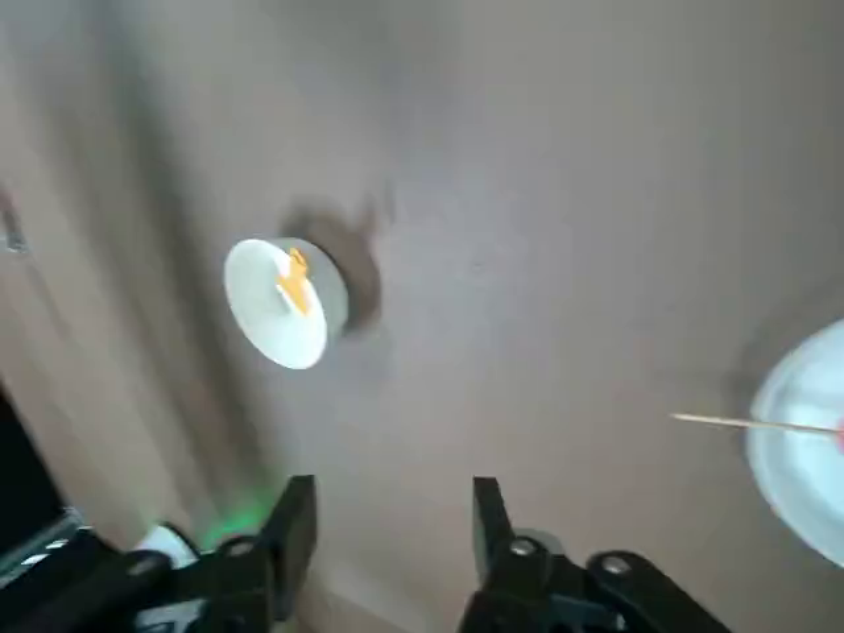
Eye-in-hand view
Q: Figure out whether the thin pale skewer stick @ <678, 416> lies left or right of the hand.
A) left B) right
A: B)
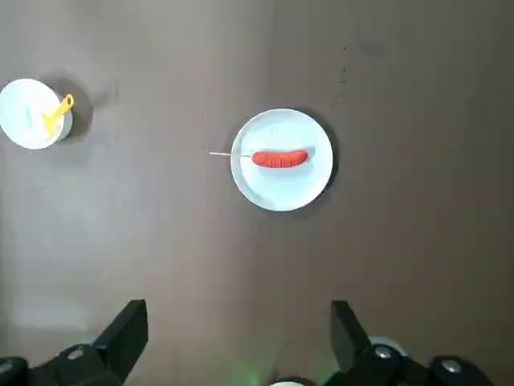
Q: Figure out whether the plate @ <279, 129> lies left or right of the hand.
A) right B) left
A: A)
